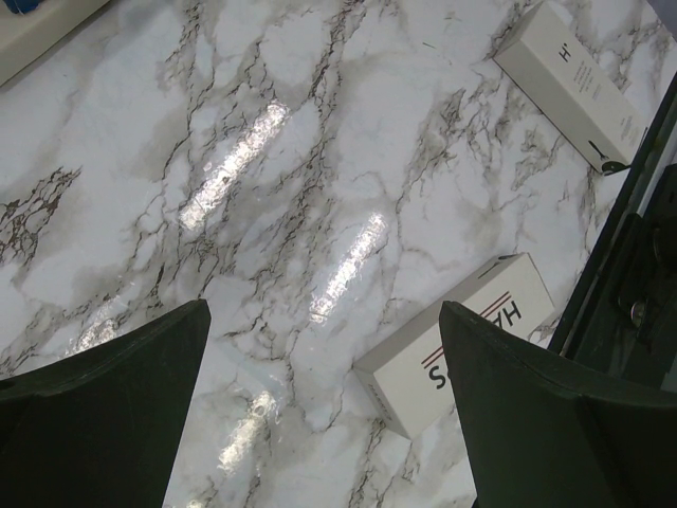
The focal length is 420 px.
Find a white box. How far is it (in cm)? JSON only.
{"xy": [542, 55], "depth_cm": 35.8}
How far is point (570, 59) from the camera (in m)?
0.372
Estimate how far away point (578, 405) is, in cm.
6.4
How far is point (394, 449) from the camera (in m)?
0.311
